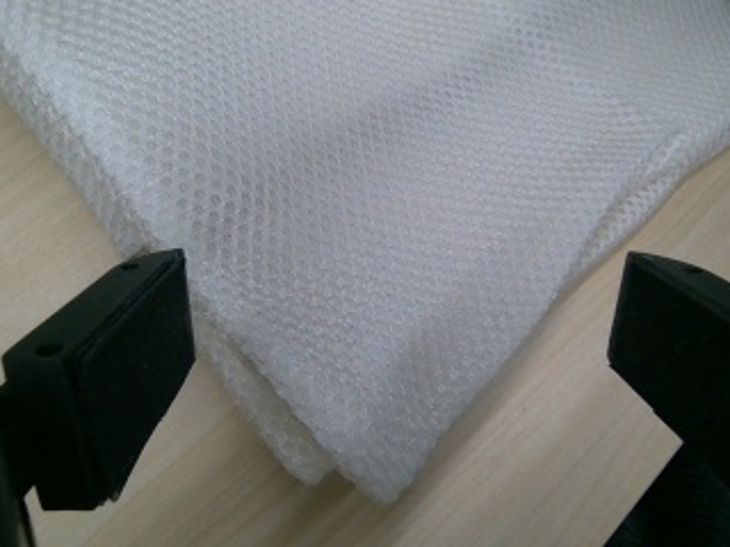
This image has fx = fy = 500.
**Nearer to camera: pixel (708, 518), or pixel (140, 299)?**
pixel (140, 299)

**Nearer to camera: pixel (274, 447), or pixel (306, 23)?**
pixel (274, 447)

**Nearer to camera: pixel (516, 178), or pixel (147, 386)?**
pixel (147, 386)

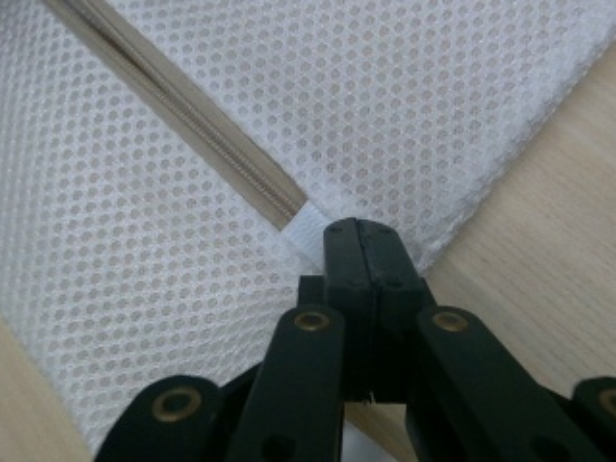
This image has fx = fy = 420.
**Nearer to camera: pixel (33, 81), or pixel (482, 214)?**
pixel (482, 214)

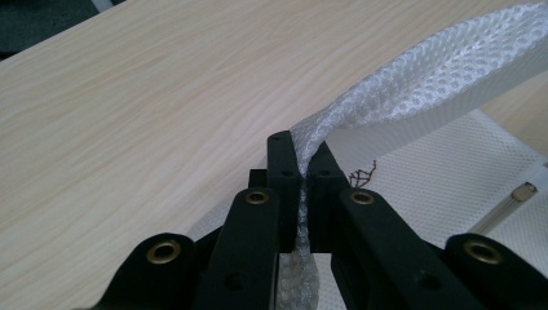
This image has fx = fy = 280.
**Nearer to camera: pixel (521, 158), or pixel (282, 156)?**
pixel (282, 156)

